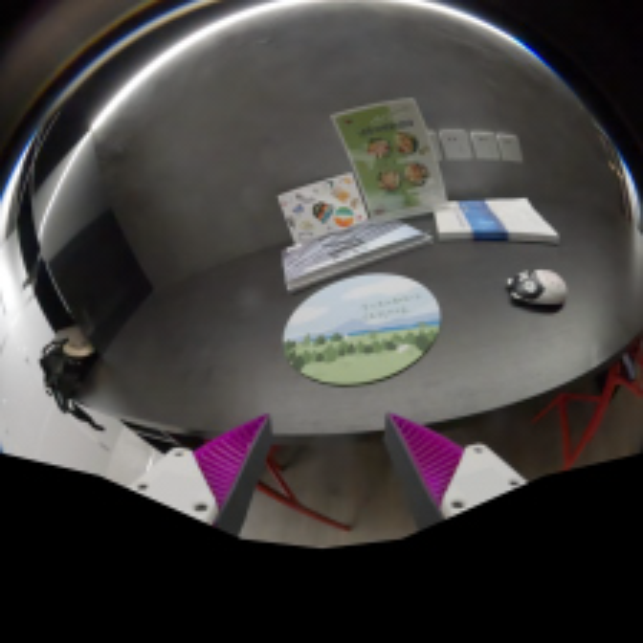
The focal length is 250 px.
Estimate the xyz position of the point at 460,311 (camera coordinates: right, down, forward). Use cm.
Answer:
(17.9, -1.2, 29.0)

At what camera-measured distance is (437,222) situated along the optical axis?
1.562 feet

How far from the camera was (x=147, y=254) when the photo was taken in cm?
80.8

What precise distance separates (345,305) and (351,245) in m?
0.210

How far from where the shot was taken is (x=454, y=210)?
0.503 m

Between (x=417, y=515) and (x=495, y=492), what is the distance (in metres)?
0.035

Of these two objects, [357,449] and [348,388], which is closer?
[348,388]

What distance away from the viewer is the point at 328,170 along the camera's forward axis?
1.960ft

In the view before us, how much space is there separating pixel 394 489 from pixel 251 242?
4.011 ft

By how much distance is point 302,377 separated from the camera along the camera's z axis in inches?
11.53

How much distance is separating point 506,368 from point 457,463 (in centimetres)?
17.8

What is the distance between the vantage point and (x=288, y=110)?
490mm

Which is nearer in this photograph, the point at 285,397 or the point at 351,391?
the point at 351,391

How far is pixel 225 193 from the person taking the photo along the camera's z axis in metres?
0.658

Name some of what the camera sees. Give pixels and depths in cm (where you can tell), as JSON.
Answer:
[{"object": "pale booklet", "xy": [498, 219], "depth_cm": 41.7}, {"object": "dark table", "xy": [202, 302], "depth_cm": 59.2}, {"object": "red cable", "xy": [288, 495]}]

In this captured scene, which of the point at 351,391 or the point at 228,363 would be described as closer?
the point at 351,391

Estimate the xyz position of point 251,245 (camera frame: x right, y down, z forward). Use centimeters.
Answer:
(-22.7, -24.2, 76.0)

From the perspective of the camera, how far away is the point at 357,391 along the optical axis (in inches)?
9.92
